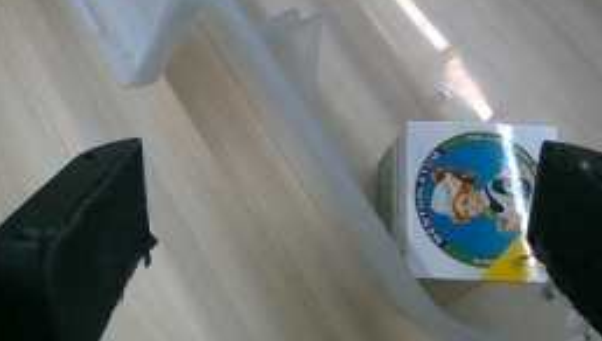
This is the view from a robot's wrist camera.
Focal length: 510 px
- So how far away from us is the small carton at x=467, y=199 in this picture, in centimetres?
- 14 centimeters
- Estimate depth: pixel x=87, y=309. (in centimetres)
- 7 centimeters
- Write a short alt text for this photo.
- Mentholatum box in a clear plastic container
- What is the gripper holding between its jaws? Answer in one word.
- Nothing
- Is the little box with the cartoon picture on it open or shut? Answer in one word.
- Shut
